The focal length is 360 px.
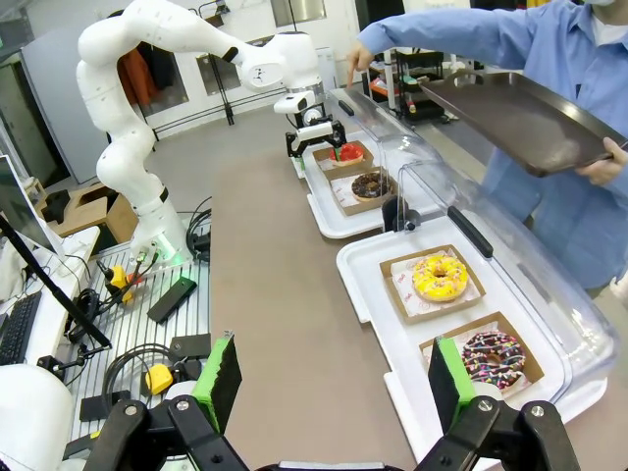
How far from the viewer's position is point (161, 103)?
3805mm

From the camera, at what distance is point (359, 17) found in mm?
3535

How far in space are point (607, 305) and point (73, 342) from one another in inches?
51.65

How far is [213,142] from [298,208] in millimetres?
3034

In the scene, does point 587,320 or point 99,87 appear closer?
point 587,320

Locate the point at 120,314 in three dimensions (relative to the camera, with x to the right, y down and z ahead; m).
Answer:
(-0.550, 0.198, 0.891)

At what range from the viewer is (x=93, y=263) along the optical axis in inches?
42.97

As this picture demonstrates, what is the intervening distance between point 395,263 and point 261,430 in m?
0.355

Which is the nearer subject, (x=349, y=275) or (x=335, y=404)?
(x=335, y=404)

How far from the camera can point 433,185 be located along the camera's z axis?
503 mm

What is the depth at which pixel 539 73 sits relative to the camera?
0.509 m

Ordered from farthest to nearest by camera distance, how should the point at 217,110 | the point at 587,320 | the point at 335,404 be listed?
1. the point at 217,110
2. the point at 335,404
3. the point at 587,320

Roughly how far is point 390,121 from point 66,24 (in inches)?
160.42

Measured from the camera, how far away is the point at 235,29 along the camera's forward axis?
3.435 meters

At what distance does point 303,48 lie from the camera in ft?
2.281

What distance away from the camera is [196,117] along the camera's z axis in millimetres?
4022

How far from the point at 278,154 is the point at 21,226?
34.07 inches

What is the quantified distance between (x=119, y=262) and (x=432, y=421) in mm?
1064

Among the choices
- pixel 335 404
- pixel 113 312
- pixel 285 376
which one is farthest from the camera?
pixel 113 312

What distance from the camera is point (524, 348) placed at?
422 millimetres

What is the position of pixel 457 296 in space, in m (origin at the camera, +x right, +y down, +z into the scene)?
(0.230, 0.084, 0.535)

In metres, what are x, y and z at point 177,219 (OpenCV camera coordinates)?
(-0.415, -0.076, 1.020)
